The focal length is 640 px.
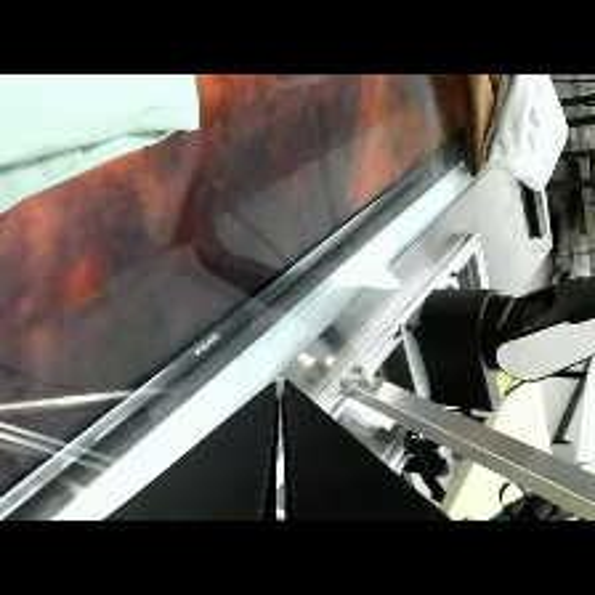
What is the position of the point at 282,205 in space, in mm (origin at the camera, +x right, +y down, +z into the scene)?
(5, -88, 550)

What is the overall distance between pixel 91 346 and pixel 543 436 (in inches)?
32.27

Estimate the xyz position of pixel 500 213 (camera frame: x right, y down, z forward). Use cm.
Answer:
(33.2, -14.0, 94.7)

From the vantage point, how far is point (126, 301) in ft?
1.405

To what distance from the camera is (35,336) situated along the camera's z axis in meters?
0.379

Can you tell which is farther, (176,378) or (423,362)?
(423,362)

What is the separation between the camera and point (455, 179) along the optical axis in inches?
32.10

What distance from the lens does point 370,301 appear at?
672mm

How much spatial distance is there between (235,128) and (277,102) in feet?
0.199

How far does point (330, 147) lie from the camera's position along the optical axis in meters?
0.602

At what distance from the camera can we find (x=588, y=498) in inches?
16.06

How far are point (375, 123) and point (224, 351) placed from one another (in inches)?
12.32

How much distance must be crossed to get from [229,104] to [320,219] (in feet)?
0.479

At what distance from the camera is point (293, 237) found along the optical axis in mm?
564

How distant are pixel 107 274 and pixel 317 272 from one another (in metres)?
0.233

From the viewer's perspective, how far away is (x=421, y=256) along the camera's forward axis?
0.756m

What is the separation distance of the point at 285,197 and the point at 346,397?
0.197 meters

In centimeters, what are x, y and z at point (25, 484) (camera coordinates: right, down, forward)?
(-14.9, 10.4, 37.6)

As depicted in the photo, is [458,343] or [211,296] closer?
[211,296]

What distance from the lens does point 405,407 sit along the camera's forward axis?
1.785 ft

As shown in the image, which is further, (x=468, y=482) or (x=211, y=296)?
(x=468, y=482)
